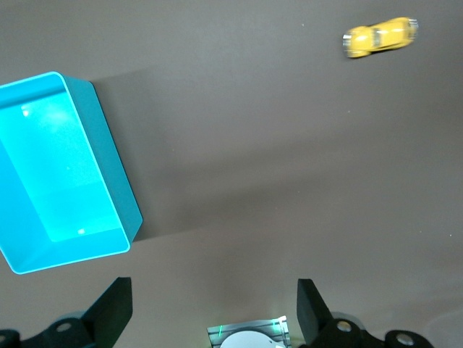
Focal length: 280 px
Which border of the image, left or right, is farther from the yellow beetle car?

left

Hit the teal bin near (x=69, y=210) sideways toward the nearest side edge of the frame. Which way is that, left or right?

left

